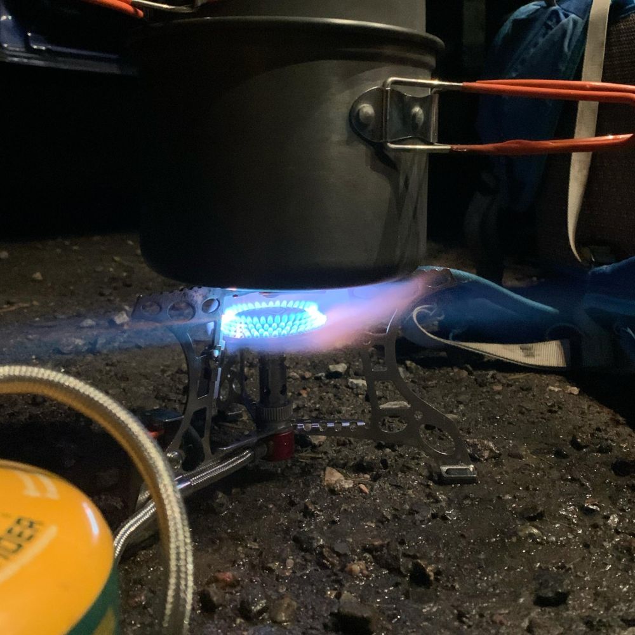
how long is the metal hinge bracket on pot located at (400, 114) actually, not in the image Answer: 5.1 cm
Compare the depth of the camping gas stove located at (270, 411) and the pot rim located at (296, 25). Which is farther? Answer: the camping gas stove
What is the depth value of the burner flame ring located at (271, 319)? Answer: 52.3 cm
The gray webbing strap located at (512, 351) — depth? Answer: 72.2 cm
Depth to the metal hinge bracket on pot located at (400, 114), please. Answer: 47.1 cm
